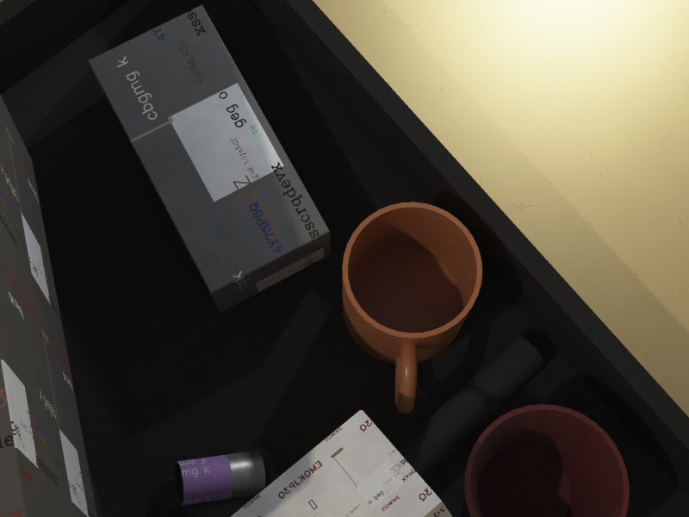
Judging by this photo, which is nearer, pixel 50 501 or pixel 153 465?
pixel 50 501

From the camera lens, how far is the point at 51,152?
2.473 ft

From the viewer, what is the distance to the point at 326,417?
71.1 centimetres

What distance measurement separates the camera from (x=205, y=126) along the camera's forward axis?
0.699 m

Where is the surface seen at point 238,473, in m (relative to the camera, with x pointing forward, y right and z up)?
(0.665, -0.062, -0.127)

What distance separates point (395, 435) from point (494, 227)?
148 millimetres

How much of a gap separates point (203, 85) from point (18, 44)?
0.129 meters

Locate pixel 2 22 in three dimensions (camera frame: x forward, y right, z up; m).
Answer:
(0.698, -0.213, 0.147)

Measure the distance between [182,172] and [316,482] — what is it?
21.8 cm

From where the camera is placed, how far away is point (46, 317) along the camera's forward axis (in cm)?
61.3

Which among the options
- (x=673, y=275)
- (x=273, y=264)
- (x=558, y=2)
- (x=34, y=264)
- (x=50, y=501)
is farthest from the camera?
(x=558, y=2)

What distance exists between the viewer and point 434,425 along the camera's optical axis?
686 mm

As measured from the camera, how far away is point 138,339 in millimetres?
723

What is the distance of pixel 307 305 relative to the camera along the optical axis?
0.728m

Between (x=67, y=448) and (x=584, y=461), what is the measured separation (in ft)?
0.980

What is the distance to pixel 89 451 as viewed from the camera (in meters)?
0.705

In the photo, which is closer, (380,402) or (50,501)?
(50,501)
